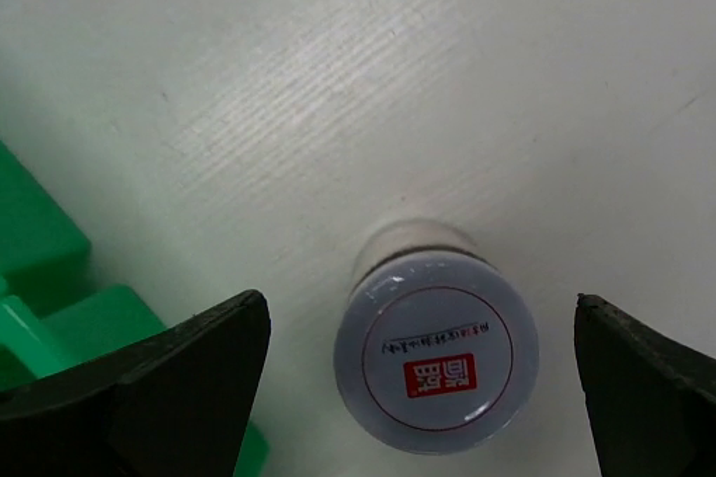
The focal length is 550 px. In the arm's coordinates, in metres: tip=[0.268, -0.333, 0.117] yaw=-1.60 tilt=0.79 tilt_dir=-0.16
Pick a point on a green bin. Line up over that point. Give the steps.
Green bin: pixel (41, 253)
Spot straight below the gripper: (417, 302)
Offset right in the image ≈ -0.134 m
Offset up in the image ≈ 0.008 m
Image right, in the arm's axes = (cos(yaw), sin(yaw)) = (cos(-1.60), sin(-1.60)) = (-0.029, -1.000)
Image up, in the arm's axes = (-sin(yaw), cos(yaw)) = (1.000, -0.029)
Move = offset right · image right + offset up · image up = -0.134 · (-0.029, -1.000) + 0.008 · (1.000, -0.029) = (0.012, 0.134) m
New position = tip + move = (0.268, -0.333) + (0.012, 0.134) = (0.280, -0.199) m
Distance to move = √(0.012² + 0.134²) = 0.135 m
Lined up before the move (within 0.02 m)? 0.135 ≥ 0.02, so no
